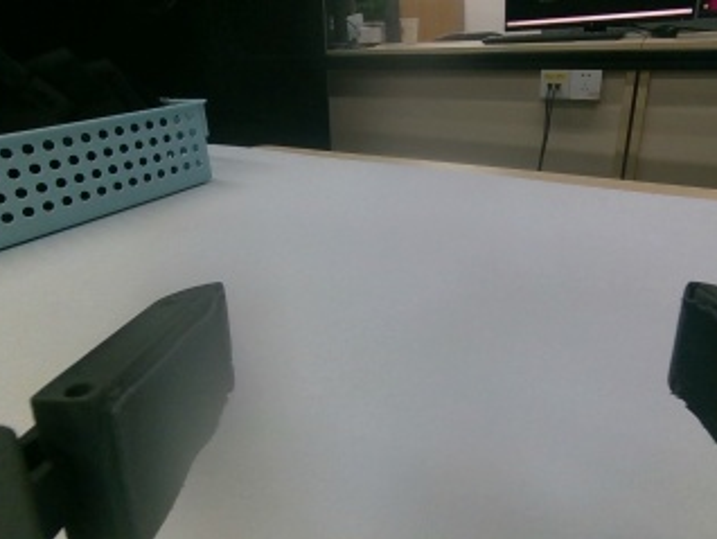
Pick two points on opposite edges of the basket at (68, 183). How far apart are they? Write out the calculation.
True size ≈ 8.1 cm
Edge pixels: (56, 126), (75, 224)
Size in pixels = √((75 - 56)² + (224 - 126)²) = 100 px
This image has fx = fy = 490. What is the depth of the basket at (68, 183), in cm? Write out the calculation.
Distance = focal length · true size / size in pixels = 490 · 8.1 / 100 = 39.7 cm
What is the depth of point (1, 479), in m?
0.049
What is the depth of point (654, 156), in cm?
138.1
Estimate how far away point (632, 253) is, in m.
0.324
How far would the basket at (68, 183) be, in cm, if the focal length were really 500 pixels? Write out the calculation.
Distance = focal length · true size / size in pixels = 500 · 8.1 / 100 = 40.5 cm
